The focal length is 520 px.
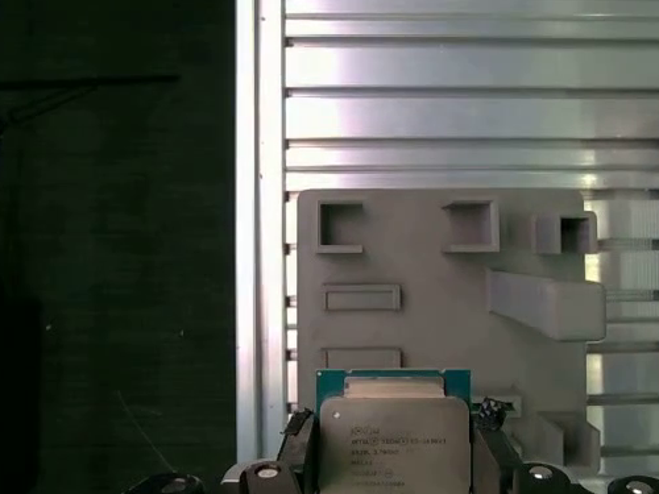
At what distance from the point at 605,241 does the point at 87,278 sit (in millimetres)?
1160

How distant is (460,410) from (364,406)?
0.027m

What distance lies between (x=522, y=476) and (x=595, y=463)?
0.971 feet

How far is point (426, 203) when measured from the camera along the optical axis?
1.279 ft

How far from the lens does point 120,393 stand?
1.245 meters

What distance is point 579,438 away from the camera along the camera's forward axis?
365mm

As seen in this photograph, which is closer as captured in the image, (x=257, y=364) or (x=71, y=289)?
(x=257, y=364)

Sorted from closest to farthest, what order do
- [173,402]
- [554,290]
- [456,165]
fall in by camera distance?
[554,290] → [456,165] → [173,402]

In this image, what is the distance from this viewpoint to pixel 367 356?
38.5cm

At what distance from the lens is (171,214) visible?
1243 millimetres

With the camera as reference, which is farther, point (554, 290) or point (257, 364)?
point (257, 364)

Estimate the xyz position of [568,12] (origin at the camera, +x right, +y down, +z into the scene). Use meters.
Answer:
(0.188, -0.185, 0.391)

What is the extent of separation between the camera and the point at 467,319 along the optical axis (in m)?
0.389

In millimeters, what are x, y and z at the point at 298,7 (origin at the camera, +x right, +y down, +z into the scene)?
(-24, -186, 399)

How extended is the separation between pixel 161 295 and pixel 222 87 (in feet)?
1.668

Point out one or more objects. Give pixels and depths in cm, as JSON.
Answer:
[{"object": "grey tray", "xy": [442, 302], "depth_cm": 39.0}, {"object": "cpu", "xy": [388, 465], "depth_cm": 14.9}, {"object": "counter", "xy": [468, 37], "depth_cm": 39.4}]

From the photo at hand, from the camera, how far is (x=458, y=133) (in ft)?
1.297

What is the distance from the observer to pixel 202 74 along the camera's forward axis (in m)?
1.238
